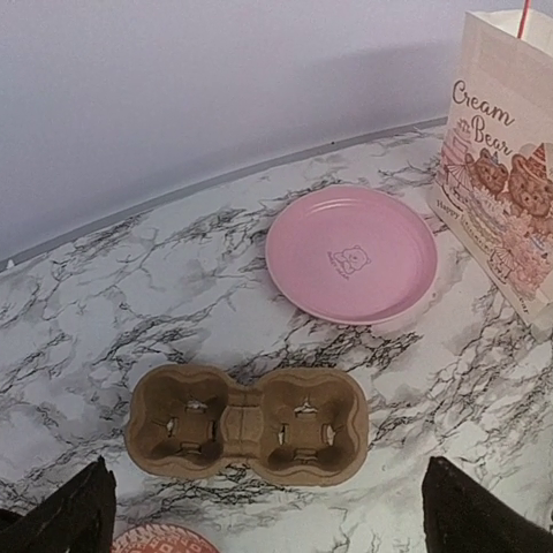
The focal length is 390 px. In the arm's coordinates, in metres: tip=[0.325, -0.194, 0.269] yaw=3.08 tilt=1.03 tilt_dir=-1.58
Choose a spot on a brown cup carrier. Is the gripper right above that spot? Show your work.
Brown cup carrier: at (296, 425)
Where the gripper would land: (293, 508)
Error right in the image ≈ 0.005 m
Error up in the image ≈ 0.078 m
Image right, in the arm's axes = (cos(yaw), sin(yaw)) = (cos(3.08), sin(3.08)) = (-0.998, 0.062)
Image up, in the arm's axes = (-sin(yaw), cos(yaw)) = (-0.062, -0.998)
Move = error right · image right + error up · image up = 0.005 · (-0.998, 0.062) + 0.078 · (-0.062, -0.998) = (-0.010, -0.078) m
New position = tip + move = (0.325, -0.194) + (-0.010, -0.078) = (0.315, -0.272) m
Distance to move = √((-0.010)² + (-0.078)²) = 0.079 m
Lined up (within 0.02 m)? 0.079 ≥ 0.02, so no
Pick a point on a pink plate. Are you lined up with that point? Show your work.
Pink plate: at (350, 252)
Where the gripper would land: (293, 508)
Error right in the image ≈ 0.079 m
Error up in the image ≈ 0.275 m
Image right, in the arm's axes = (cos(yaw), sin(yaw)) = (cos(3.08), sin(3.08)) = (-0.998, 0.062)
Image up, in the arm's axes = (-sin(yaw), cos(yaw)) = (-0.062, -0.998)
Move = error right · image right + error up · image up = 0.079 · (-0.998, 0.062) + 0.275 · (-0.062, -0.998) = (-0.096, -0.270) m
New position = tip + move = (0.325, -0.194) + (-0.096, -0.270) = (0.229, -0.464) m
Distance to move = √((-0.096)² + (-0.270)²) = 0.287 m
Lined up (within 0.02 m)? 0.287 ≥ 0.02, so no
